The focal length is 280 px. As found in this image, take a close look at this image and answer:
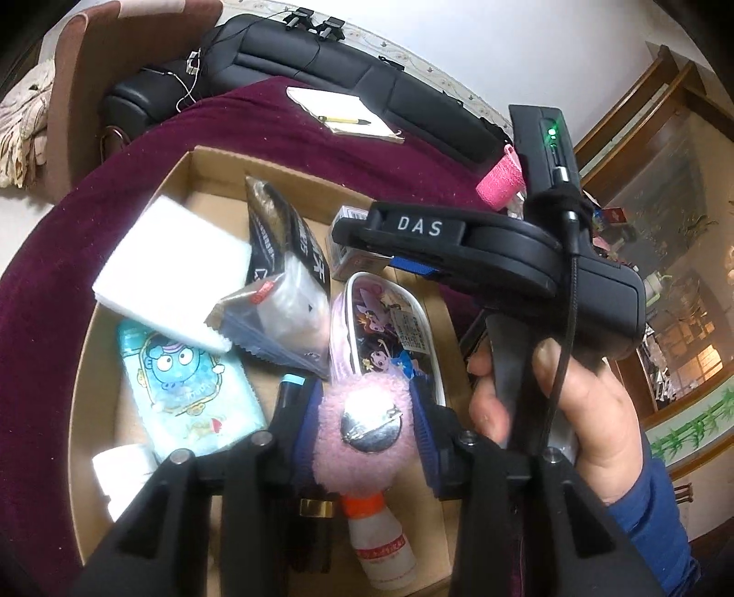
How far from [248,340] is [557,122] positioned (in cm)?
17.6

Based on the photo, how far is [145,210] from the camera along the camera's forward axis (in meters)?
0.103

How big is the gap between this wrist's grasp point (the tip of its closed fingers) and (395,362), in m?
0.027

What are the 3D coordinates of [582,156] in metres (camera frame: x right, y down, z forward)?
(1.346, -0.951, 1.165)

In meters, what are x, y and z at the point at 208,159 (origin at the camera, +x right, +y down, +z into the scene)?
(-0.119, -0.113, 0.166)

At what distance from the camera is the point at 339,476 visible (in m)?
0.102

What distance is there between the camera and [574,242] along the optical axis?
7.9cm

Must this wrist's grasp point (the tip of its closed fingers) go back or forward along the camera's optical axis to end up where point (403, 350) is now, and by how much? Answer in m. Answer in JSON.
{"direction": "forward", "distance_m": 0.031}

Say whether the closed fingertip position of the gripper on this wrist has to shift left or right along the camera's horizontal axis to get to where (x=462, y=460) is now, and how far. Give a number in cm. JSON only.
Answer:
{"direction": "right", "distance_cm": 2.9}

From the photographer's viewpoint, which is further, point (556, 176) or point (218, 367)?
point (218, 367)

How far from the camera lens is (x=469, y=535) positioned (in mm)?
43

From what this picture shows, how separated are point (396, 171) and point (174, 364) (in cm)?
39.9

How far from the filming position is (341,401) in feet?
0.371

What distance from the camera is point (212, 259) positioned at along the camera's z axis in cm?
12.4

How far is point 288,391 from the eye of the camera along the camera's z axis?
0.126 m

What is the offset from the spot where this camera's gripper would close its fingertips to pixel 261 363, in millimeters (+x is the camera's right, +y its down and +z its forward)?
(-56, -5, 13)

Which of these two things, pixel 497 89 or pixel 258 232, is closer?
pixel 258 232

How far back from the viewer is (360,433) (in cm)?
10.5

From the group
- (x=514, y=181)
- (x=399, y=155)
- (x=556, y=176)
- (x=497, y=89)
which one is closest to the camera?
(x=556, y=176)

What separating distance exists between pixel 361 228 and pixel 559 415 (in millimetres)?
122

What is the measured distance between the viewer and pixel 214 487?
0.063 m

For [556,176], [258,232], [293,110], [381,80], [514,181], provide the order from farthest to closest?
[381,80]
[514,181]
[293,110]
[258,232]
[556,176]

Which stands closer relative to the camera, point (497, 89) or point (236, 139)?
point (236, 139)

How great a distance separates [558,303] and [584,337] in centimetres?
2.0

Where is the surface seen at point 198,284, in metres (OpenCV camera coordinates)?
(-0.076, -0.011, 0.112)

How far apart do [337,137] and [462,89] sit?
1.457 m

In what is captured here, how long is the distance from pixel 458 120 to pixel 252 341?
5.343ft
